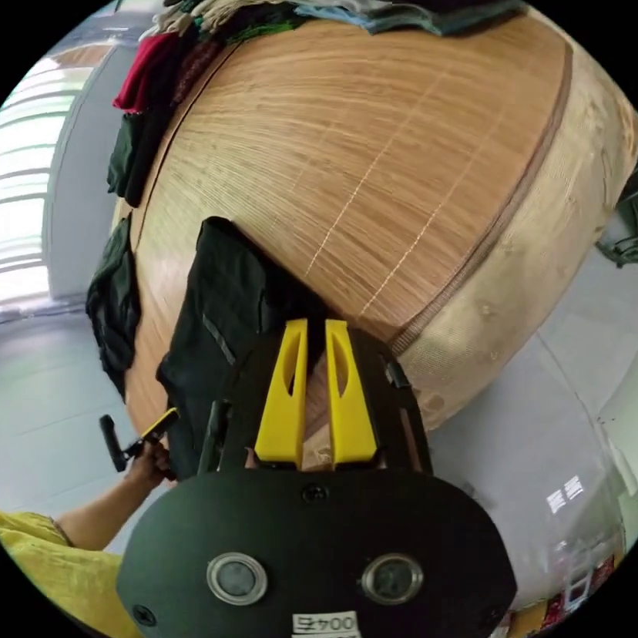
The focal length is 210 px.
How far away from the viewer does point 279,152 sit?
0.21m

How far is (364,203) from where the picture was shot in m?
0.17

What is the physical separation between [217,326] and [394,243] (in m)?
0.24

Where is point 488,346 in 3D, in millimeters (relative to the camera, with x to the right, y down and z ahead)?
(137, 20, 140)

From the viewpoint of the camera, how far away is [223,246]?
0.774ft

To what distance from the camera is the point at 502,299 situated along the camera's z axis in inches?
4.90

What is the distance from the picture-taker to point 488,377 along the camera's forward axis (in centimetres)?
15.8

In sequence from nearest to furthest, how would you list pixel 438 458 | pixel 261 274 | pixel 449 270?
pixel 449 270 < pixel 261 274 < pixel 438 458

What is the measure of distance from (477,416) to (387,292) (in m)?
0.75

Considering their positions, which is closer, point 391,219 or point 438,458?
point 391,219

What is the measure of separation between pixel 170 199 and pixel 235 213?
299 millimetres

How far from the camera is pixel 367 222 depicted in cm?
17.2

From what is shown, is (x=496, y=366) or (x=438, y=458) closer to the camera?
(x=496, y=366)

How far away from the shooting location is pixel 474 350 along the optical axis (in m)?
0.14

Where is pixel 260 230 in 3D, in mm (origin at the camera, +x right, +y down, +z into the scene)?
(-70, -107, 242)

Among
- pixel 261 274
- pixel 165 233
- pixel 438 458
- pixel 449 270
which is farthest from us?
pixel 438 458

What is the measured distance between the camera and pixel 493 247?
122mm

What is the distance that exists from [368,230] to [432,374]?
0.435 ft

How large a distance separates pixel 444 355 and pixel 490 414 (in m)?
0.72

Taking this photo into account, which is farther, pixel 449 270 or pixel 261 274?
pixel 261 274

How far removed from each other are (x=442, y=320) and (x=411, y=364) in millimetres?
44

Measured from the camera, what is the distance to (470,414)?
600 millimetres

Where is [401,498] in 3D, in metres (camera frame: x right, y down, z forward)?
(0.021, 0.046, 0.040)
